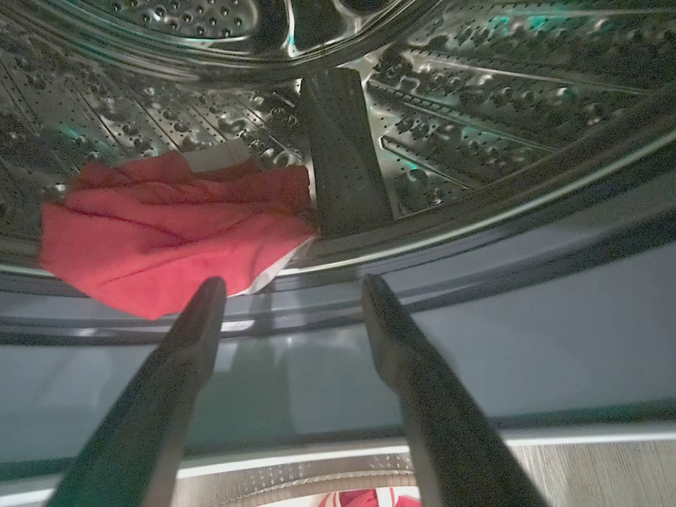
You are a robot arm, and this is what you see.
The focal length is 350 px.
I want to know how far pixel 36,370 is from the camera. In metres, please. No need to be exact.
Answer: Roughly 0.14 metres.
Give the depth of pixel 51,391 relative to the camera. In metres, please. No need to be exact.
Answer: Roughly 0.14 metres from the viewpoint.
distance camera pixel 46,469
In metres, please. No need to be exact.
Answer: Approximately 0.12 metres.
Q: distance between pixel 40,398 and pixel 20,388 (metres)? No need to be exact.
Answer: Looks like 0.01 metres.
Need depth of pixel 260,351 from the camera. In metres, please. No need to be exact.
Answer: I'd estimate 0.15 metres.
